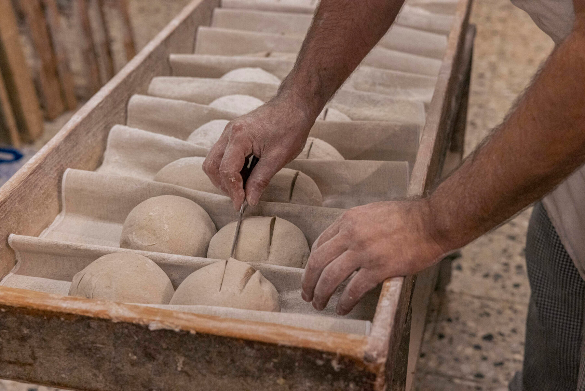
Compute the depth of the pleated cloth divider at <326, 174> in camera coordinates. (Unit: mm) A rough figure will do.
1157
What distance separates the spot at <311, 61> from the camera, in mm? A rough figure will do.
1146
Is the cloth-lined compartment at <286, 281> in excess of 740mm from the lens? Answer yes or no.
Yes.
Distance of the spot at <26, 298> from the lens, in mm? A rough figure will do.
871
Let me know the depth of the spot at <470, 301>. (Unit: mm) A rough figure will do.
1660
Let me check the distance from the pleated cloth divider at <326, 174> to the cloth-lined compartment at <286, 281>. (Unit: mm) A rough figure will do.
207
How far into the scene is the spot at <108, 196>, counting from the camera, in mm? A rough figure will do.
1126
